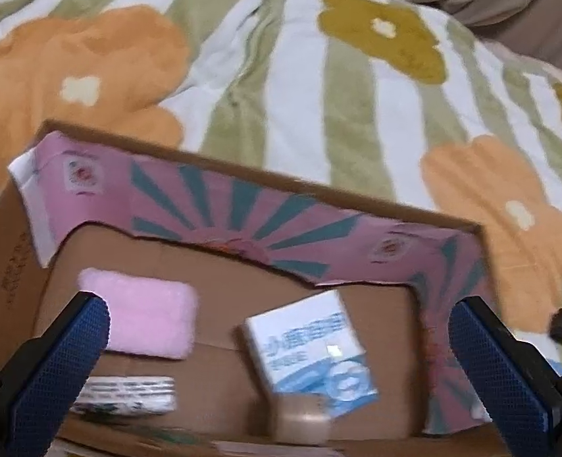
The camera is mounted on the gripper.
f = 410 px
Work out how far the point at [374, 5] is from the camera's viewpoint.
=> roughly 67.7 centimeters
How far is the point at [197, 403] from the point at [356, 132]?
=> roughly 34.1 centimeters
the depth at the point at [435, 41]?
=> roughly 66.8 centimeters
